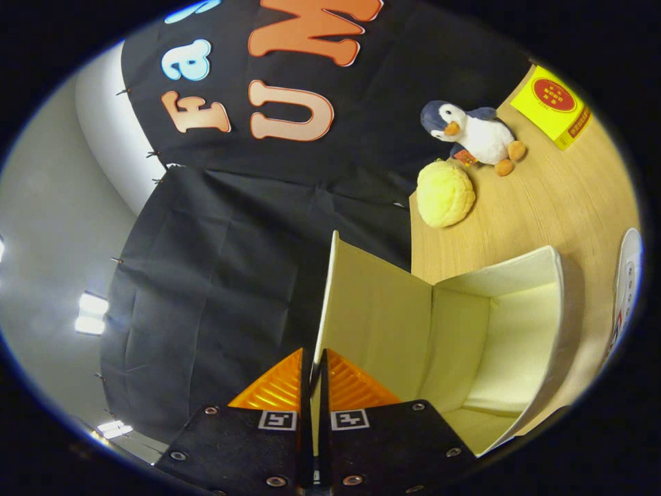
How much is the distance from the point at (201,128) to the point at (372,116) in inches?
27.0 inches

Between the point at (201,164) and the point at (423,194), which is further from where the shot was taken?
The point at (201,164)

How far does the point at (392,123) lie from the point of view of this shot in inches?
24.6 inches

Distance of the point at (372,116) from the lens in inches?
24.2 inches

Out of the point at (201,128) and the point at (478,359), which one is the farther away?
The point at (201,128)

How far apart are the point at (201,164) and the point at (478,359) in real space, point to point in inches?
53.4 inches

